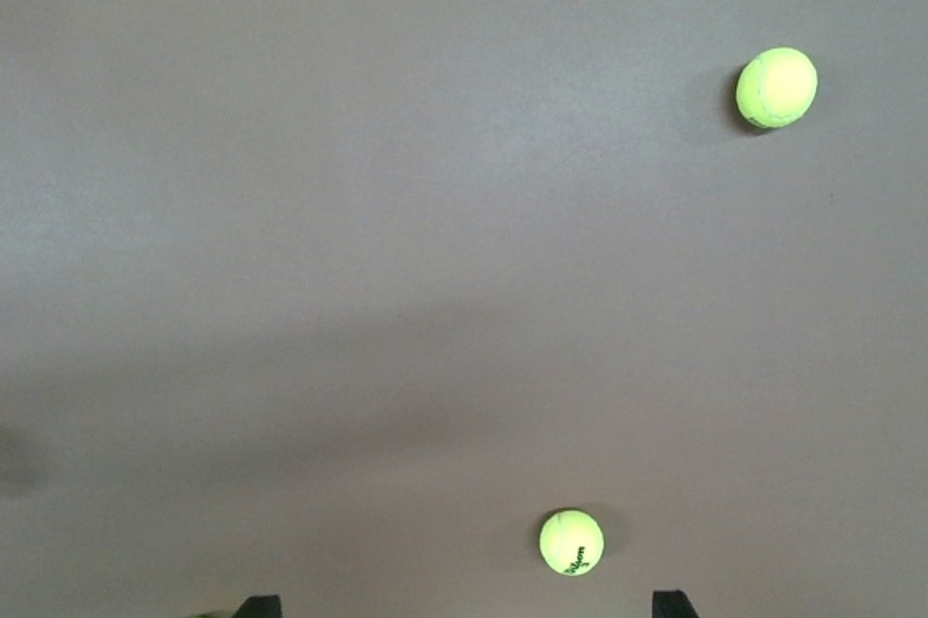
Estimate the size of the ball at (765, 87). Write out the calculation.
Actual size ~ 6.7 cm
Opposite edges: (737, 87), (816, 87)
Size in the image = 816 - 737 = 79 px
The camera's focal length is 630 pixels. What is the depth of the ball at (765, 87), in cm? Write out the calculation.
Depth = focal length * actual size / size in the image = 630 * 6.7 / 79 = 53.4 cm
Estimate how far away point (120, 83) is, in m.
0.57
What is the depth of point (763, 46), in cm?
57.5
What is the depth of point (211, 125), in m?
0.58
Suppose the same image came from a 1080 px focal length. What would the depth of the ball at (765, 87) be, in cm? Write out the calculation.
Depth = focal length * actual size / size in the image = 1080 * 6.7 / 79 = 91.6 cm
